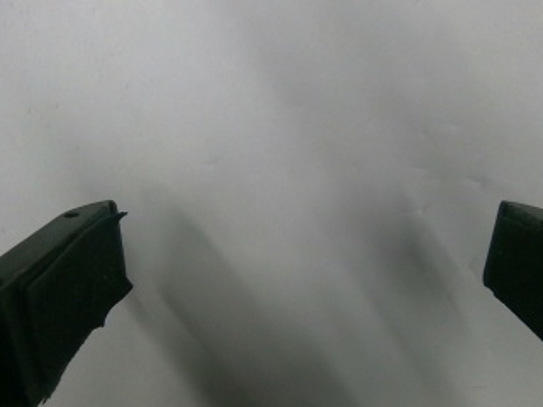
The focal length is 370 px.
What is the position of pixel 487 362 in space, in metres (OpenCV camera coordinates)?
(0.068, 0.050, 0.115)

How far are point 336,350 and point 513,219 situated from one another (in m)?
0.062

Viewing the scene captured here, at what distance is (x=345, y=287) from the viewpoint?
0.112 meters

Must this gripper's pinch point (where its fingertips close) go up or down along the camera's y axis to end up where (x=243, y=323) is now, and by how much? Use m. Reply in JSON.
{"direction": "down", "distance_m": 0.030}

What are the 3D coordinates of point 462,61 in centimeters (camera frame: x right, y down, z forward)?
(5.7, -4.2, 10.8)

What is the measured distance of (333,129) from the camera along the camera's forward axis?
4.28 inches

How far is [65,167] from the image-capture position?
10.7 cm

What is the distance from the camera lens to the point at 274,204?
0.110 meters

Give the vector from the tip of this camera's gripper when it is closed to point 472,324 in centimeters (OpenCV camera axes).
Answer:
(5.3, 3.1, 0.1)

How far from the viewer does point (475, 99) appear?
109 mm

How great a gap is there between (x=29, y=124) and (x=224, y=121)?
0.184ft

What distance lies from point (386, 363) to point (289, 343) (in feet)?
0.101

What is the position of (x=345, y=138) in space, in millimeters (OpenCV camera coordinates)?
(22, -19, 109)

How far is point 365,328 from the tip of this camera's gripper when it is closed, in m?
0.037

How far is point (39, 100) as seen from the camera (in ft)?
0.346

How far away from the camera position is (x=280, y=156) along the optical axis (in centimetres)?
10.9

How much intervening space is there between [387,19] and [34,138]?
0.355ft

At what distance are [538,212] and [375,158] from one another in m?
0.044

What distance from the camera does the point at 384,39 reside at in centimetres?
10.7

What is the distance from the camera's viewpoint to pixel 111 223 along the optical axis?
8.3cm

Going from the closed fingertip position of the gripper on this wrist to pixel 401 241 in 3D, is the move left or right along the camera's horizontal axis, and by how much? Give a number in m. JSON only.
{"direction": "right", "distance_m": 0.030}
